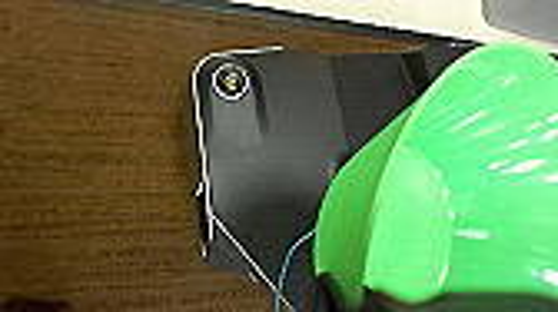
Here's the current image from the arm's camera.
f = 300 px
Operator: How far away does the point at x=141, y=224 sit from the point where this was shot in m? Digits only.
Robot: 0.674
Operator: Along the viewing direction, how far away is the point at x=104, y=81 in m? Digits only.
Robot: 0.688
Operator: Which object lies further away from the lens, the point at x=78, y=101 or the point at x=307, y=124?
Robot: point at x=78, y=101
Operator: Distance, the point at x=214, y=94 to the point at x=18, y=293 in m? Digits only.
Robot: 0.586
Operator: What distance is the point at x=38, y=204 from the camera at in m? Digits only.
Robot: 0.633
